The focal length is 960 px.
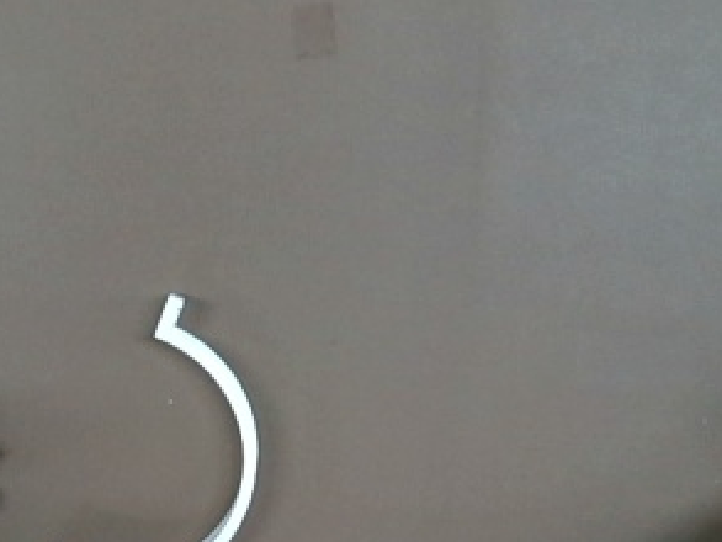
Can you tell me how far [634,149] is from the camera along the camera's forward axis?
0.56m

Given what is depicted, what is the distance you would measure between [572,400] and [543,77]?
0.602 ft

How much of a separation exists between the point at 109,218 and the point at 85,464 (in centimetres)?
14.5

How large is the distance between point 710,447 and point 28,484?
399mm

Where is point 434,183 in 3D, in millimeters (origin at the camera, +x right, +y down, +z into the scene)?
(40, -48, 555)

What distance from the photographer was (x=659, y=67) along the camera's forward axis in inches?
22.24

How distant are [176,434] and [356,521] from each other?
117 mm

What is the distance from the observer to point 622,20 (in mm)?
562

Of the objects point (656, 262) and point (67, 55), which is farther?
point (656, 262)

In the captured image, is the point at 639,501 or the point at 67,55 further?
the point at 639,501

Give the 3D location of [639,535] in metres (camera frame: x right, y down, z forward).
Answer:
(0.161, 0.156, 0.574)

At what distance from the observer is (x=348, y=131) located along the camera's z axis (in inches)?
21.63

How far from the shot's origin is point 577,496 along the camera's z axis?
0.57 m

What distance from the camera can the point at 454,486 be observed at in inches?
22.14

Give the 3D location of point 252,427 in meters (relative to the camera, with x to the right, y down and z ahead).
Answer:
(-0.062, 0.090, 0.539)

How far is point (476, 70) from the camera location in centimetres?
55.5

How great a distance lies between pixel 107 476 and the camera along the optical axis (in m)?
0.54

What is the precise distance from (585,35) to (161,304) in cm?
28.0

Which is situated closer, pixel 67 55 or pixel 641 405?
pixel 67 55

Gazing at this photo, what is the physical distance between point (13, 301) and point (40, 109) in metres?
0.11

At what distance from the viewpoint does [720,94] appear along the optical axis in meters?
0.57
